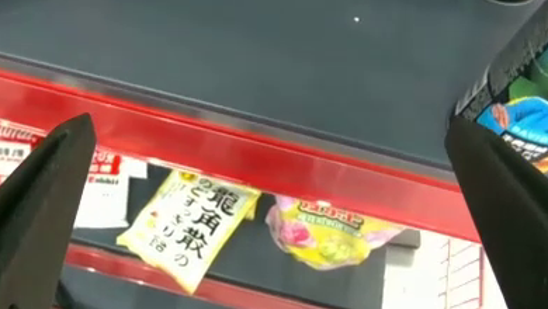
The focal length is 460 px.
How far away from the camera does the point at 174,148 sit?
0.285 metres

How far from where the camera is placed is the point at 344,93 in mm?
298

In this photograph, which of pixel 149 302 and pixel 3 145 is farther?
pixel 149 302

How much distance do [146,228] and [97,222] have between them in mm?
76

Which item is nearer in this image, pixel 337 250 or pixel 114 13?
pixel 114 13

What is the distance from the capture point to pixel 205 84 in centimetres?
28.6

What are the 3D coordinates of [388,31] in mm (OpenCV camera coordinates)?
(80, -87, 334)

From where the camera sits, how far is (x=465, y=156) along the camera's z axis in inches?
4.78

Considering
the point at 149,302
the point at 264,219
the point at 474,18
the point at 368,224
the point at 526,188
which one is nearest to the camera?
the point at 526,188

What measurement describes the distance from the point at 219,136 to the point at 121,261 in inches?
17.69

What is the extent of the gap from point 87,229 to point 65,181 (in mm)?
612

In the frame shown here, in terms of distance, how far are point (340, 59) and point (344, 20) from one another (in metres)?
0.038

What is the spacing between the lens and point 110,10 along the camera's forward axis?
0.306 metres

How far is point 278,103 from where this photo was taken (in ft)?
0.940

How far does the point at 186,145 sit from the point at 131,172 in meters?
0.443

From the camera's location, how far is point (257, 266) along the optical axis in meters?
0.680

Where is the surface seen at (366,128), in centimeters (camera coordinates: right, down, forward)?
(5.5, -1.6, 28.7)

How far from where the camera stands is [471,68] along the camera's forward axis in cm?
32.5

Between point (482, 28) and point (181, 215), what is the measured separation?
0.469 m

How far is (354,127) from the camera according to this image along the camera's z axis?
0.940ft

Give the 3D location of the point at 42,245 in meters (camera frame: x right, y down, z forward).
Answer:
(-0.046, 0.018, 0.089)

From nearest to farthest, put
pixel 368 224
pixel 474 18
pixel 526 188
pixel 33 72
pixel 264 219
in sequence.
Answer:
pixel 526 188
pixel 33 72
pixel 474 18
pixel 368 224
pixel 264 219

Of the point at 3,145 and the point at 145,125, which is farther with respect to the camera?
the point at 3,145
